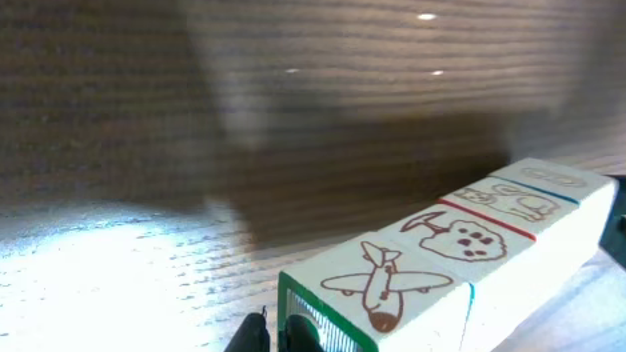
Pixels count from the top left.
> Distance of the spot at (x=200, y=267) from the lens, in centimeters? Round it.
12
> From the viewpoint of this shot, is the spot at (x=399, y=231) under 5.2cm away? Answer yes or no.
no
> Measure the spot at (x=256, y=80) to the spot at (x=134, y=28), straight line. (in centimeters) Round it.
3
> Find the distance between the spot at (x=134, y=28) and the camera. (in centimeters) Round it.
9
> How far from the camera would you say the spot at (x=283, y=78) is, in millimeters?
108
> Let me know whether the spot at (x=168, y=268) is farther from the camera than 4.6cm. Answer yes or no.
yes
